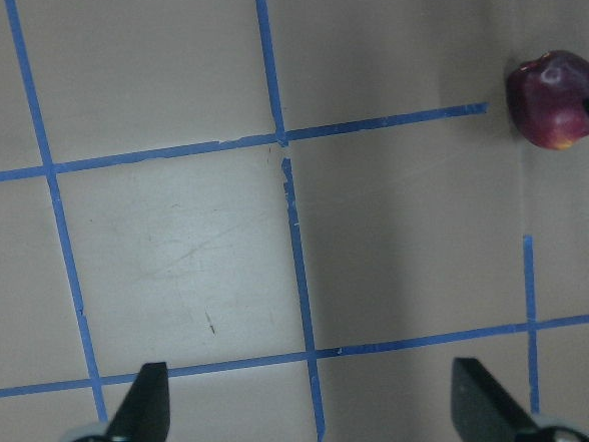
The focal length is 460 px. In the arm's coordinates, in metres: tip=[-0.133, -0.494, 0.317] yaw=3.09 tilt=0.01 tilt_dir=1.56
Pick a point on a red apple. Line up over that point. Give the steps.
Red apple: pixel (547, 90)
Spot straight below the gripper: (285, 219)
Gap right in the image ≈ 0.225 m
Gap up in the image ≈ 0.118 m
Image right, in the arm's axes = (cos(yaw), sin(yaw)) = (cos(3.09), sin(3.09)) = (-0.999, 0.052)
Image up, in the arm's axes = (-sin(yaw), cos(yaw)) = (-0.052, -0.999)
Move = gap right × image right + gap up × image up = 0.225 × (-0.999, 0.052) + 0.118 × (-0.052, -0.999) = (-0.231, -0.106) m
Goal = tip + move = (-0.133, -0.494) + (-0.231, -0.106) = (-0.364, -0.600) m
Distance to move = √((-0.231)² + (-0.106)²) = 0.254 m
Already lined up (within 0.02 m)? 0.254 ≥ 0.02, so no
